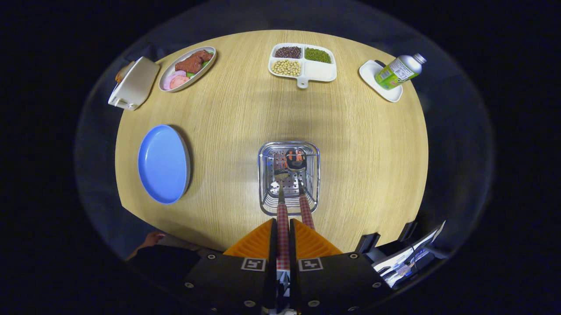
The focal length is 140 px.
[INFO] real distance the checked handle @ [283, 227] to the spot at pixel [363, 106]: 31.2 centimetres
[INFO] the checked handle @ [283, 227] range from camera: 12.3 centimetres
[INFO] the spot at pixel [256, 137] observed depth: 26.7 centimetres
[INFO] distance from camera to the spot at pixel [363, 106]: 26.3 centimetres
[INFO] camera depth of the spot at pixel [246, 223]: 27.7 centimetres
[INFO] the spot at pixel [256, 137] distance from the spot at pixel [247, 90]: 12.4 centimetres
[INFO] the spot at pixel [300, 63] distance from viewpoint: 23.9 centimetres
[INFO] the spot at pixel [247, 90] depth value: 26.1 centimetres
